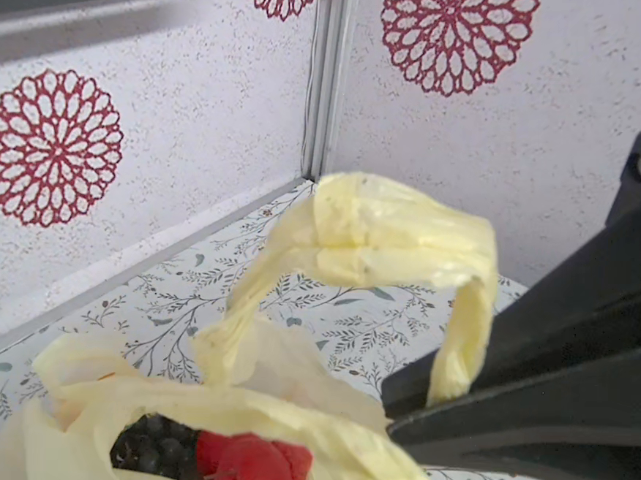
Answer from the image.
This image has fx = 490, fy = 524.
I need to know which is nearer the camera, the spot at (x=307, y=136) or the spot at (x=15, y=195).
The spot at (x=15, y=195)
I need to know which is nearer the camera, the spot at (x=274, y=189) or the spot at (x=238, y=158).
The spot at (x=238, y=158)
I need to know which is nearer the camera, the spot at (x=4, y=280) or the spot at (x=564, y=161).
The spot at (x=4, y=280)
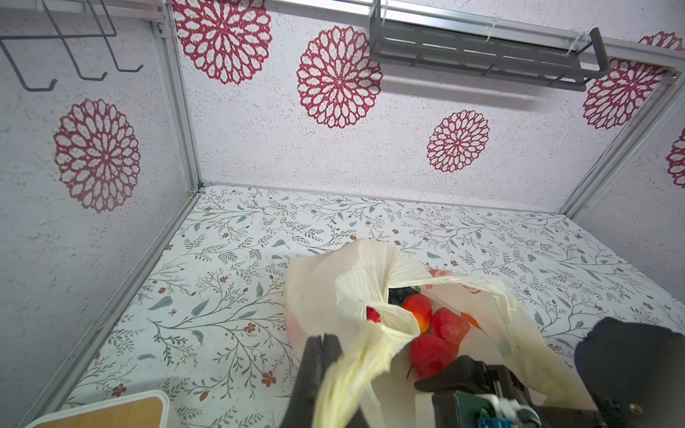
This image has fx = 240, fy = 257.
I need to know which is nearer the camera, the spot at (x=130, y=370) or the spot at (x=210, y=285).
The spot at (x=130, y=370)
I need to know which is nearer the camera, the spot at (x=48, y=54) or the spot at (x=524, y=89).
The spot at (x=48, y=54)
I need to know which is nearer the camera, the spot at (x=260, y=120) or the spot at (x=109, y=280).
The spot at (x=109, y=280)
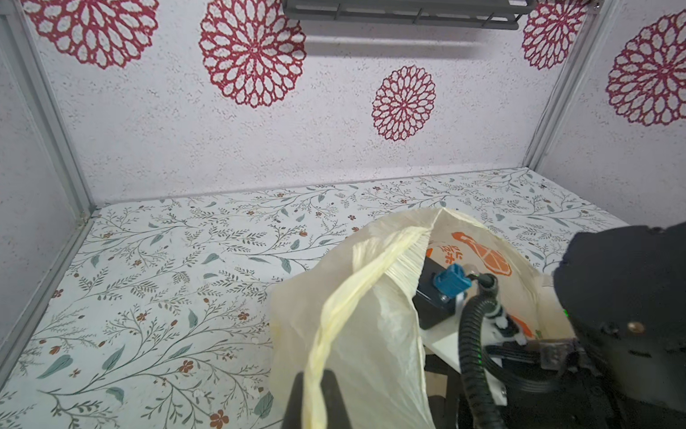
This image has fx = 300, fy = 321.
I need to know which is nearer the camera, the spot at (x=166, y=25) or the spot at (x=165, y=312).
The spot at (x=165, y=312)
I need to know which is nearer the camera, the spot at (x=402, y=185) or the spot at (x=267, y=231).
The spot at (x=267, y=231)
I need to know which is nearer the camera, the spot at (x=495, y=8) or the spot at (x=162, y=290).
The spot at (x=162, y=290)
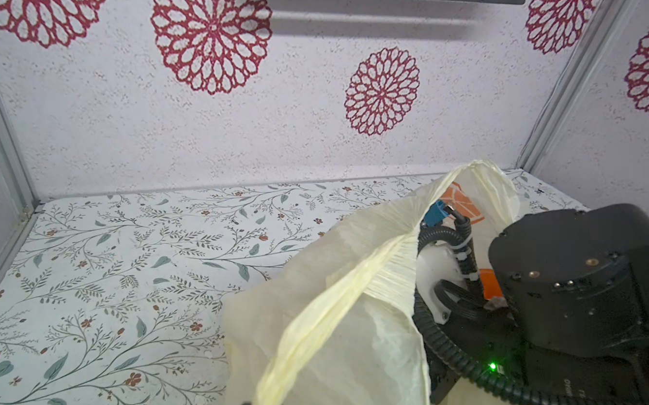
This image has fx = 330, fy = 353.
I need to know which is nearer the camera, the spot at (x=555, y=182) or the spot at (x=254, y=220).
The spot at (x=254, y=220)
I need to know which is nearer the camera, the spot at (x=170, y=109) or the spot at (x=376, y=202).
The spot at (x=170, y=109)
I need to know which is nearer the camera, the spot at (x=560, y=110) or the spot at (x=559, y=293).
The spot at (x=559, y=293)
